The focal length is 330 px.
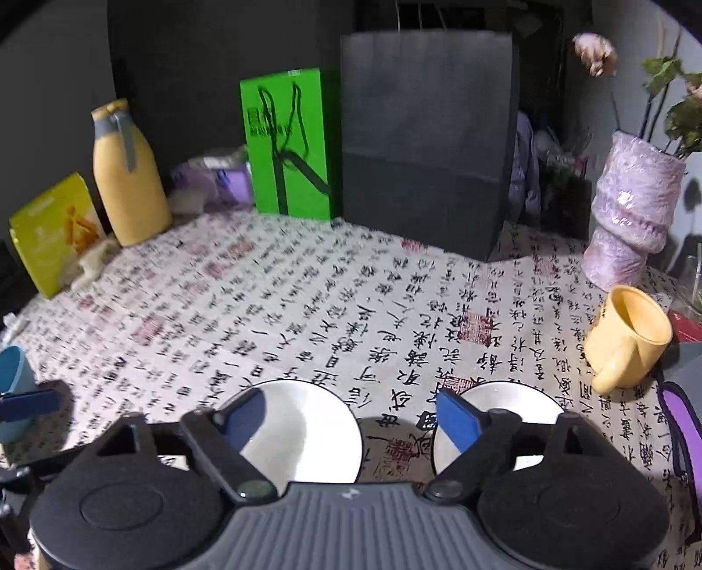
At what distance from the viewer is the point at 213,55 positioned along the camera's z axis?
2.102 metres

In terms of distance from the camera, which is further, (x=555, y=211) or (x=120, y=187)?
(x=555, y=211)

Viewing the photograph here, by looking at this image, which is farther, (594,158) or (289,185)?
(594,158)

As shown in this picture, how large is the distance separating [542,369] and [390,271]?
242 millimetres

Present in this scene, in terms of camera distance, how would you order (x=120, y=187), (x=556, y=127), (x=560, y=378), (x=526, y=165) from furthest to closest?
(x=556, y=127) > (x=526, y=165) > (x=120, y=187) > (x=560, y=378)

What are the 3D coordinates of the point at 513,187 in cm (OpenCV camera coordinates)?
(54.0, -43.2, 93.0)

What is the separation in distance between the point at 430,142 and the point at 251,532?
1.518 ft

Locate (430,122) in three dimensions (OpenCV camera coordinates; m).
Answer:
(0.106, -0.264, 0.376)

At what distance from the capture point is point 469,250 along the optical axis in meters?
0.459

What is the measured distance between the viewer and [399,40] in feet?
1.059

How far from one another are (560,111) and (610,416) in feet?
9.247

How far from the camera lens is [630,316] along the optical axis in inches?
11.76

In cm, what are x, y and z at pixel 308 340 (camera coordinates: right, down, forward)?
(-4.9, 2.7, 36.1)

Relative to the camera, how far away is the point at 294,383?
24.6cm

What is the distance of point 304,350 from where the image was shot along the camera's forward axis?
0.351 metres

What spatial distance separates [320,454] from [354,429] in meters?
0.048

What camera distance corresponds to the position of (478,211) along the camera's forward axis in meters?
0.415

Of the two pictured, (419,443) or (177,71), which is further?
(177,71)

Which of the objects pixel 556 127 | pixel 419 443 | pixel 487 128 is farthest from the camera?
pixel 556 127

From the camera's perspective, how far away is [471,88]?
0.314m

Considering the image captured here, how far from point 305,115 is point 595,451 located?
558 mm

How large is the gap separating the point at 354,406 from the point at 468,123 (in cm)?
36.7

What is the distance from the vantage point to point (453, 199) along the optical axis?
42.6cm
